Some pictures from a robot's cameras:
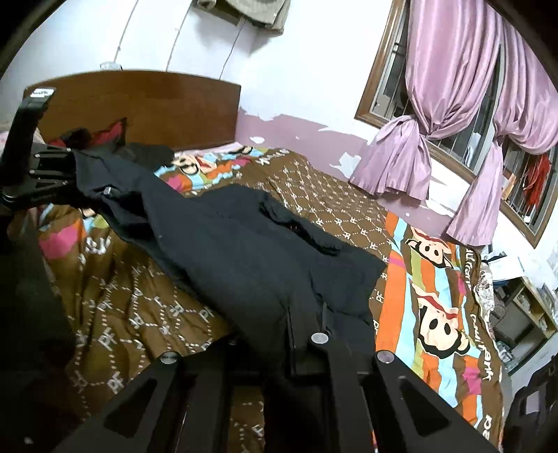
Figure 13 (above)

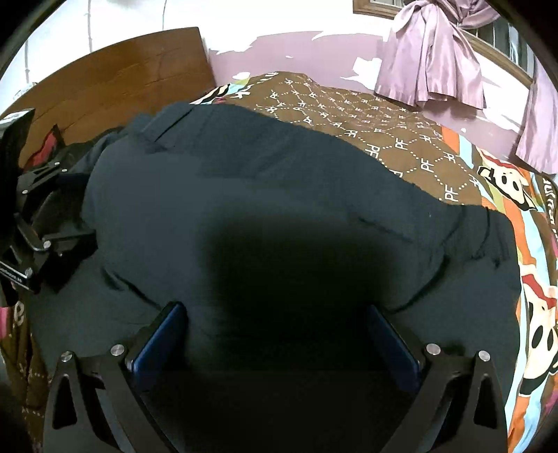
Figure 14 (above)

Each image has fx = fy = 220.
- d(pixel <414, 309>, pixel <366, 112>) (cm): 70
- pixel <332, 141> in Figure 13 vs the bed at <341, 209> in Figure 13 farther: pixel <332, 141> in Figure 13
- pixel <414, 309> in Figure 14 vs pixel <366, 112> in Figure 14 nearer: pixel <414, 309> in Figure 14
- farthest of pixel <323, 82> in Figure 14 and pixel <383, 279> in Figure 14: pixel <323, 82> in Figure 14
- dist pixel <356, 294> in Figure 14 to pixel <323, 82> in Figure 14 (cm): 108
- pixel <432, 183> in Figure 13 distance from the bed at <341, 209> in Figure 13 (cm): 76
